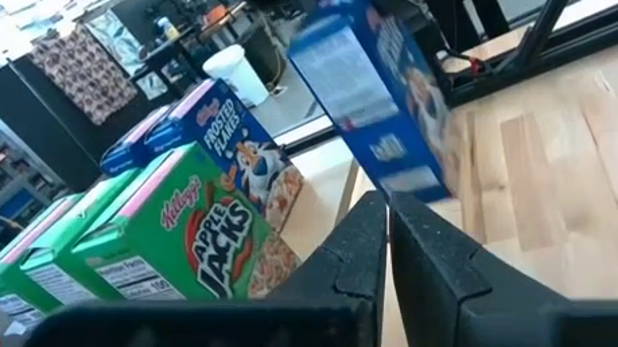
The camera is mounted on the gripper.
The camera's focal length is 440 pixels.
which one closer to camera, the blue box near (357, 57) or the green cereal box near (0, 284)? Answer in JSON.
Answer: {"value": "blue box"}
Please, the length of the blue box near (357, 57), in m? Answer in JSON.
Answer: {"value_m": 0.126}
